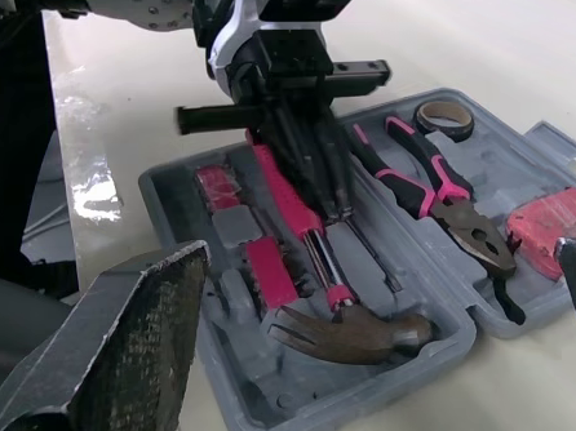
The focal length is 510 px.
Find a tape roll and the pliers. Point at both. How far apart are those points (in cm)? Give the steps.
Tape roll: at (444, 116), depth ≈ 36.7 cm
Pliers: at (439, 194), depth ≈ 30.1 cm
Offset in the image plane ≈ 6.3 cm
Depth offset = 36.7 − 30.1 = 6.6 cm
Straight-line distance = √(offset in the image plane² + depth offset²) = √(6.3² + 6.6²) = 9.1 cm
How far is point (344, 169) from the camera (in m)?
0.26
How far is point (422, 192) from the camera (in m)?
0.30
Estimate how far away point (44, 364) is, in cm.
6.0
